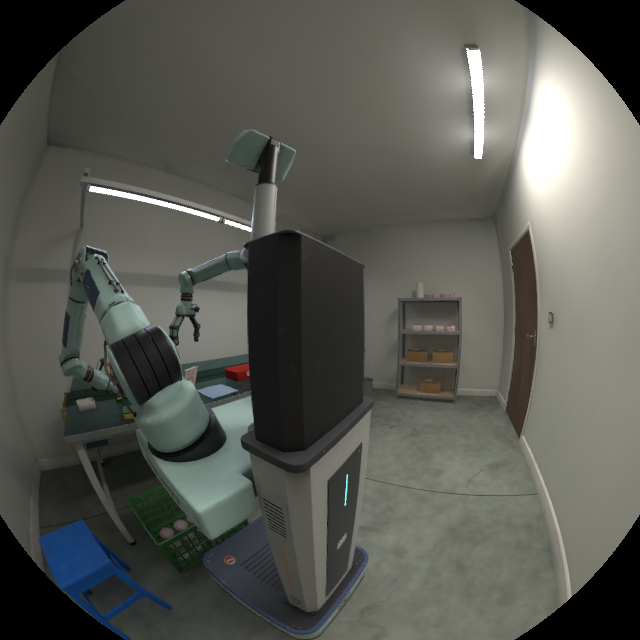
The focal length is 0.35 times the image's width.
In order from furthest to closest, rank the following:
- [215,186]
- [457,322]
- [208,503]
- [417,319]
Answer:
[417,319], [457,322], [215,186], [208,503]

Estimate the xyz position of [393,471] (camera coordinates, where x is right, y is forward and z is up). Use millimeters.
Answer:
(572, 1419, -1180)

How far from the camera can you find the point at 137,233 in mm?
1451

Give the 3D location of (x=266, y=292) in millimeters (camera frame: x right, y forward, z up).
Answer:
(-66, 273, 34)

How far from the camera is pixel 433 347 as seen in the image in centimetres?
309.6

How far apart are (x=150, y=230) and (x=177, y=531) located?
7.650ft

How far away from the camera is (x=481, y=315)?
2.693 metres

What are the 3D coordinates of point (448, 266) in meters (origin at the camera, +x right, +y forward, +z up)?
(1.921, 2.936, 0.800)

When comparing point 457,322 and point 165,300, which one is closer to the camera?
point 165,300

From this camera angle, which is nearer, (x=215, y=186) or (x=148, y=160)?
(x=148, y=160)

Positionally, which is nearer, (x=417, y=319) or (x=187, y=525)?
(x=187, y=525)

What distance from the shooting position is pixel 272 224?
1.451 feet

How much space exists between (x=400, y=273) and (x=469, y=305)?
1189 millimetres

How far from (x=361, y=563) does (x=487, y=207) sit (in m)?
3.726

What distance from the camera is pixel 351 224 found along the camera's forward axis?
343.8 cm

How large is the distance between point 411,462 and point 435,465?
0.683 ft

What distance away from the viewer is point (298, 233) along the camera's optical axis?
0.862ft

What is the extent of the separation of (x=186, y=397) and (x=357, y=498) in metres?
0.452

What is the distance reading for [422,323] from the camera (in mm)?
3186

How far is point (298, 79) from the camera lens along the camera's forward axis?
82.7 cm

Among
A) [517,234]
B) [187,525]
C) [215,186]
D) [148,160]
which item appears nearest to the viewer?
[187,525]

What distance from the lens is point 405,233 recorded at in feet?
10.711

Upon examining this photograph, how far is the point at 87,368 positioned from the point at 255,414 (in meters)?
0.733
